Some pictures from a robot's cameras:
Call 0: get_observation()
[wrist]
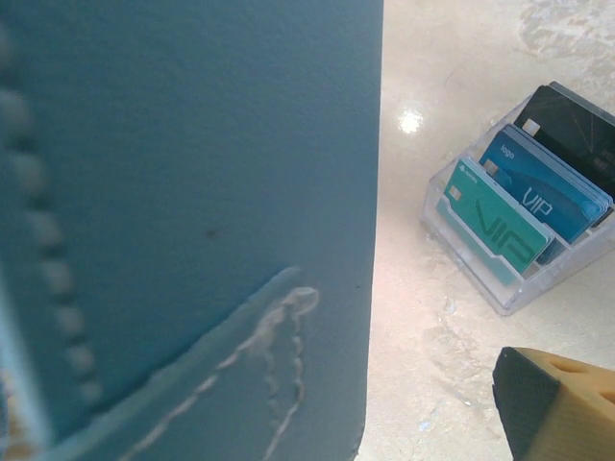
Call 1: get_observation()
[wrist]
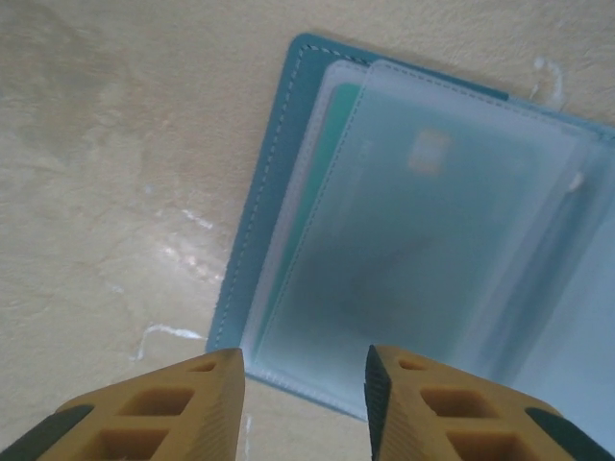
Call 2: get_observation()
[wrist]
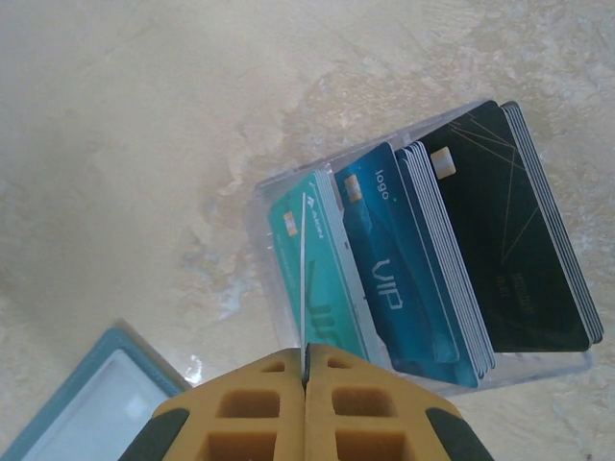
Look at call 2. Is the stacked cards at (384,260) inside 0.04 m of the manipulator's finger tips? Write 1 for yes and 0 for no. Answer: 0
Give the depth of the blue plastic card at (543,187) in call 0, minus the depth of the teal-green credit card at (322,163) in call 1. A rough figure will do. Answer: 0.14 m
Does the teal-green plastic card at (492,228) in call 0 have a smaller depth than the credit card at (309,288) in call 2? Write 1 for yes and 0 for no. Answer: 0
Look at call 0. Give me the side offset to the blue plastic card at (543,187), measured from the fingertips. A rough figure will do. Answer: 0.16 m to the right
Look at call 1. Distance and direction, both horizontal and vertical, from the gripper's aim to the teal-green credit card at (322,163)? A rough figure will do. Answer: 0.00 m to the right, 0.04 m up
